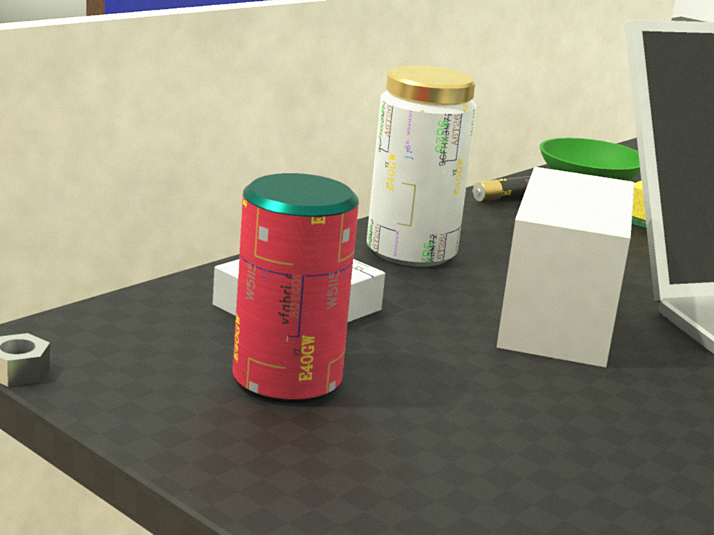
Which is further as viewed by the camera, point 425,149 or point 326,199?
point 425,149

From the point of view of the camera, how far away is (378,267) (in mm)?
899

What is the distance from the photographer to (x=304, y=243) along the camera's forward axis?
0.65 metres

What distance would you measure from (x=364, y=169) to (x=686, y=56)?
60.3cm

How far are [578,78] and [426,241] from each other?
37.38 inches

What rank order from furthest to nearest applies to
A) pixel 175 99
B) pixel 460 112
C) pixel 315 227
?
pixel 175 99 > pixel 460 112 > pixel 315 227

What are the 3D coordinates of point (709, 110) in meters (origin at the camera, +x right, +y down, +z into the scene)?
(0.267, -0.119, 0.894)

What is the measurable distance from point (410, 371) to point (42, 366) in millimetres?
223

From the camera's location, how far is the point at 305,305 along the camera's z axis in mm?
662

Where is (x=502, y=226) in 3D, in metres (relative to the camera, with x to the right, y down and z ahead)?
(0.125, -0.035, 1.013)

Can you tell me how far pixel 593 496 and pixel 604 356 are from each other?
0.529 feet

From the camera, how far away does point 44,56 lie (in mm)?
1050

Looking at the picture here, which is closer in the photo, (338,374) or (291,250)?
(291,250)

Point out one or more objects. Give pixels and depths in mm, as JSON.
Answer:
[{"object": "can", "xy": [294, 286], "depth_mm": 657}, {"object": "box", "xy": [567, 267], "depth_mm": 753}]

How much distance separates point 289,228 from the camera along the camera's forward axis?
2.113 feet

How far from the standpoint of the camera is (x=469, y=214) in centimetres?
103.5

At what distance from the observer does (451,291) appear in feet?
2.85

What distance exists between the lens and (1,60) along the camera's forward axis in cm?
101.8
